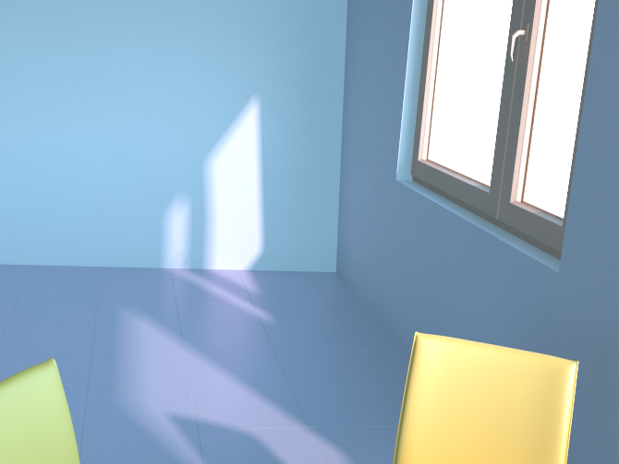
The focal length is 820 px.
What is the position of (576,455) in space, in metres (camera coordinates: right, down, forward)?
(0.72, 0.61, 2.28)

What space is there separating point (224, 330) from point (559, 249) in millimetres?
1728

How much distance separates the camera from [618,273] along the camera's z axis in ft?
6.93

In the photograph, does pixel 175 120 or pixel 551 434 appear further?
pixel 175 120

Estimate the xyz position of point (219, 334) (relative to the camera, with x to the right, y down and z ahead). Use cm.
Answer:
(-41, 46, 369)

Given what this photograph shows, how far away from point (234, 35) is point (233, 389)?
2.21 m

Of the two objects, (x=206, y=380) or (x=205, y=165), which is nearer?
(x=206, y=380)

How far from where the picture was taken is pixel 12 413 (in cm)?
143

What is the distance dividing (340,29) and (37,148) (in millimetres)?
1818

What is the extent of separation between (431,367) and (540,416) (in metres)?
0.24

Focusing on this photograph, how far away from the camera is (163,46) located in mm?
4459

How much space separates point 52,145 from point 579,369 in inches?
123

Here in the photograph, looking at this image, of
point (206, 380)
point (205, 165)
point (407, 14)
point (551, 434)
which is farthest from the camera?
point (205, 165)

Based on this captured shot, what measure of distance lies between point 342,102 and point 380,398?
2076mm

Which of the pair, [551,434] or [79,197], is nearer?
[551,434]

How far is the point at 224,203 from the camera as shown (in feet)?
15.2

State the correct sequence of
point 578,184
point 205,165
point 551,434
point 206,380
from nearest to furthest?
point 551,434 → point 578,184 → point 206,380 → point 205,165

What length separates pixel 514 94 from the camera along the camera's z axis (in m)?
2.79

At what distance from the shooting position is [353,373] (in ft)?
11.1

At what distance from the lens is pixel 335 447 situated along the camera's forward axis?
275 cm

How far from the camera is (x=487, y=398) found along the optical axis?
70.8 inches

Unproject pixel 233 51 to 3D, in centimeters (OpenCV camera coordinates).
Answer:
(-43, -101, 455)

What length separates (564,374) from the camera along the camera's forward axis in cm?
175
